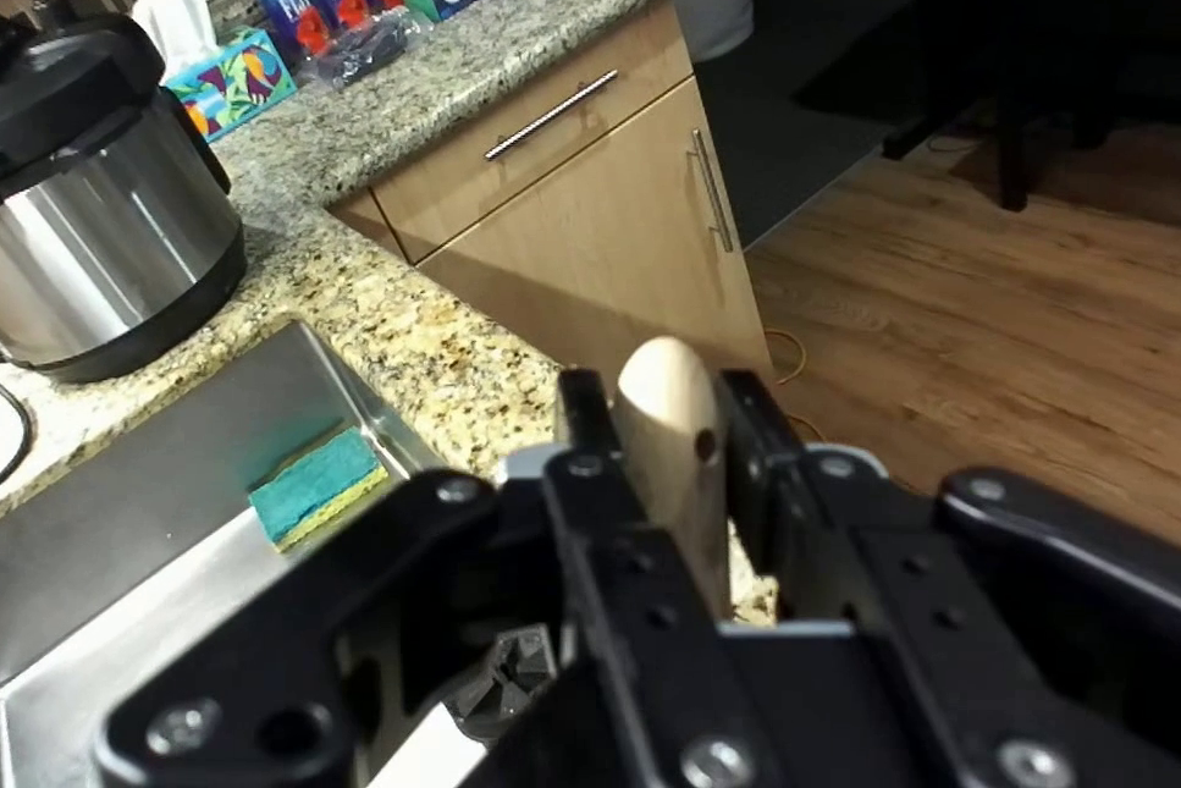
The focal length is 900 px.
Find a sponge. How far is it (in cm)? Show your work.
Position in the image: (332, 474)
Edge pixels: (261, 525), (372, 450)
Size in pixels = √((372 - 261)² + (525 - 450)²) = 134 px
Actual size ≈ 11.3 cm
Depth = focal length · actual size / size in pixels = 900 · 11.3 / 134 = 75.9 cm
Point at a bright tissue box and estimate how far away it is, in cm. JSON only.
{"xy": [239, 83], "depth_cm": 119.0}
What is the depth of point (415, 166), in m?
1.02
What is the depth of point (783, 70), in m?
2.47
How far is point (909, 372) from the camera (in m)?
1.55
